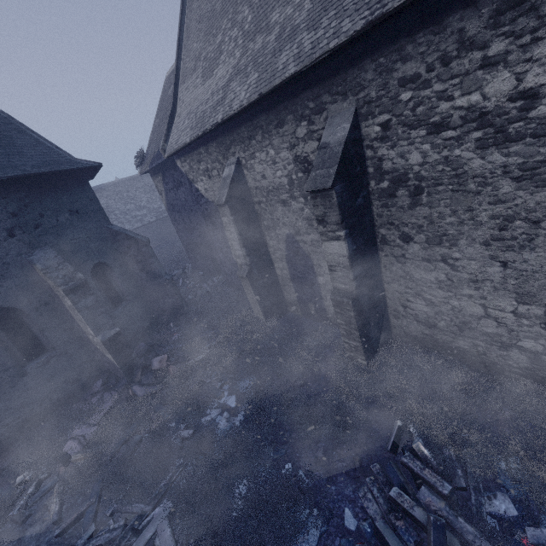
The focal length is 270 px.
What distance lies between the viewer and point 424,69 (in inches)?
164

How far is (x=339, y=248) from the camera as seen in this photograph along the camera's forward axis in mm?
5703

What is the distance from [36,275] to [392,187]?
32.8ft

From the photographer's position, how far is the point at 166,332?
39.1 feet

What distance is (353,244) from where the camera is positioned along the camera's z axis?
5.71 m

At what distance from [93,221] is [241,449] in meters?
9.42

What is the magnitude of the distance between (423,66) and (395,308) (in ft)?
15.9

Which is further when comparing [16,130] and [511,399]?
[16,130]

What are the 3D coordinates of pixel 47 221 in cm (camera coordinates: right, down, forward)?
(-715, -164, 865)

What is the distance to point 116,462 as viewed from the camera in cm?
642

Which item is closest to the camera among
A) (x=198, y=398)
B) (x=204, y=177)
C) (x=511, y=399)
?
(x=511, y=399)

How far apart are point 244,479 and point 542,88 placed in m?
7.81

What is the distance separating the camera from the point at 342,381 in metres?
6.34

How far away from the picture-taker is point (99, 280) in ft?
33.2

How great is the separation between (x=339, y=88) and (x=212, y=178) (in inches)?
245

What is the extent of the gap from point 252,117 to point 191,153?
13.9 feet

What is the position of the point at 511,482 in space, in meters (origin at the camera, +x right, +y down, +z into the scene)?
(3.63, 3.19, 4.16)

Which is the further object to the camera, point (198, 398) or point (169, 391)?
point (169, 391)

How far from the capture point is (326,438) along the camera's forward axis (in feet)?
18.1

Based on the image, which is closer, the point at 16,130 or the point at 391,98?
the point at 391,98

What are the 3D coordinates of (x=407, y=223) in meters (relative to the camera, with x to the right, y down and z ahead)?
(2.70, -1.00, 5.49)

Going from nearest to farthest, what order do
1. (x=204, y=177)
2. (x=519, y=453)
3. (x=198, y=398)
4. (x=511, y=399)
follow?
(x=519, y=453)
(x=511, y=399)
(x=198, y=398)
(x=204, y=177)

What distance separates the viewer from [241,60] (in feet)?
24.0
